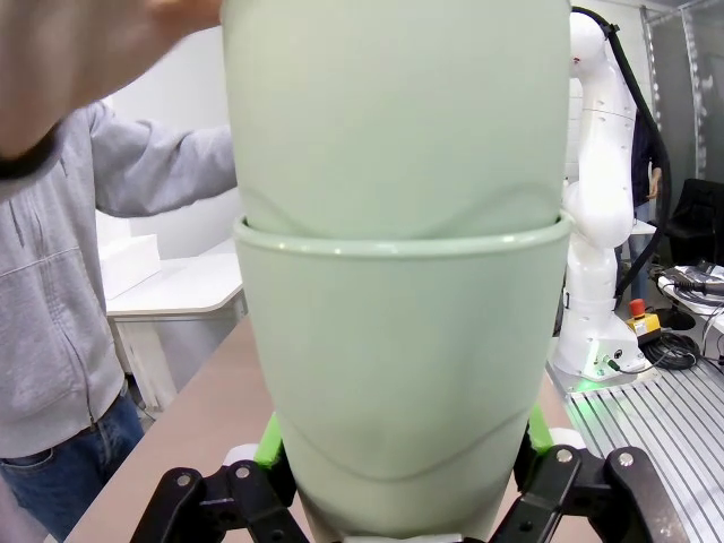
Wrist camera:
* **point (574, 420) distance to camera:** 66 cm
* **depth at point (638, 315):** 84 cm
* **proximity winner point (620, 15) vs point (389, 499):** Point (389, 499)
